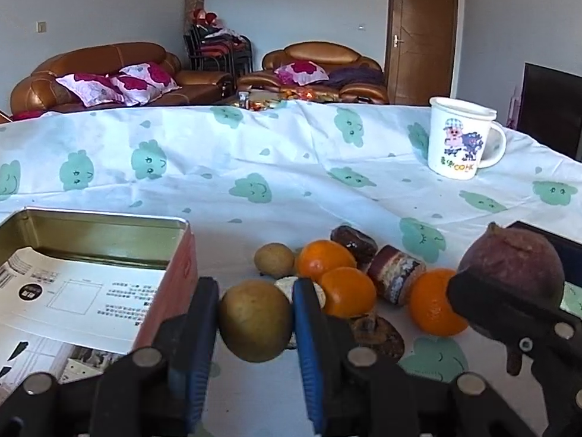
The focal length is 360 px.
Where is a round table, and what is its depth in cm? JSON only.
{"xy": [205, 159], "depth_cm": 45.4}
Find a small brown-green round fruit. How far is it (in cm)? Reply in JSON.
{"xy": [256, 321], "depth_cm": 10.4}
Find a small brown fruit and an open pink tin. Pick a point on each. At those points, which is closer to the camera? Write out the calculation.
Small brown fruit: at (274, 259), depth ≈ 25.1 cm
Open pink tin: at (170, 266), depth ≈ 18.9 cm
Compare the depths: 18.9 < 25.1
Closer to the camera: open pink tin
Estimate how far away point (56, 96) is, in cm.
221.6
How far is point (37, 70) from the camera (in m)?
2.354
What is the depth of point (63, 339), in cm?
18.9
